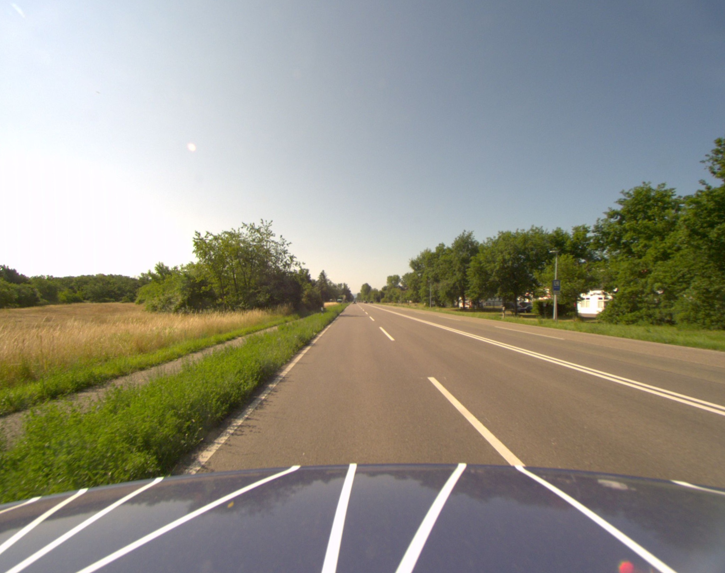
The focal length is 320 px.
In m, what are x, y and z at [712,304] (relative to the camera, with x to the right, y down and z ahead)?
(17.25, 0.93, 16.48)

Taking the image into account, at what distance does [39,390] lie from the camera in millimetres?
5785

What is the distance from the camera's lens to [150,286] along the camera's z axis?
75.1m

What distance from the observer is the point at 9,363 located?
248 inches

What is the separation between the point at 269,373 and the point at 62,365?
4947 millimetres

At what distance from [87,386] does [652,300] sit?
30.7 metres

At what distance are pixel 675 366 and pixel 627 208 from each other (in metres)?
28.4

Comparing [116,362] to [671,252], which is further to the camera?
[671,252]

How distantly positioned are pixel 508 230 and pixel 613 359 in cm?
3599

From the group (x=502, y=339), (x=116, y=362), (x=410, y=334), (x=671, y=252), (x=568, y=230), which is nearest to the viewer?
(x=116, y=362)

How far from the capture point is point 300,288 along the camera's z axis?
35238 millimetres

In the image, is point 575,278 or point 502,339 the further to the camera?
point 575,278

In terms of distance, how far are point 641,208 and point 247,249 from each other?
130ft

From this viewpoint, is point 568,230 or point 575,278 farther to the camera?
point 568,230

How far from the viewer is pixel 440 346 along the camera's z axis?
11031 mm

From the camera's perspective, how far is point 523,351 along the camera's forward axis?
9.92 meters

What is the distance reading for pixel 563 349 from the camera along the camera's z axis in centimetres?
1052

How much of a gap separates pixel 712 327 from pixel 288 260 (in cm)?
3168

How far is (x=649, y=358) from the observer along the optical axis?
9.30m

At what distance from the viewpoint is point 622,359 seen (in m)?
8.94

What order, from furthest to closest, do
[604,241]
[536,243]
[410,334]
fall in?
[536,243]
[604,241]
[410,334]

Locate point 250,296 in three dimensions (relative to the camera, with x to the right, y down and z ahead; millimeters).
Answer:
(-12013, 1145, 34088)

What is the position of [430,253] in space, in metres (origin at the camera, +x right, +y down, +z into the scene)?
(15.56, -7.60, 75.93)
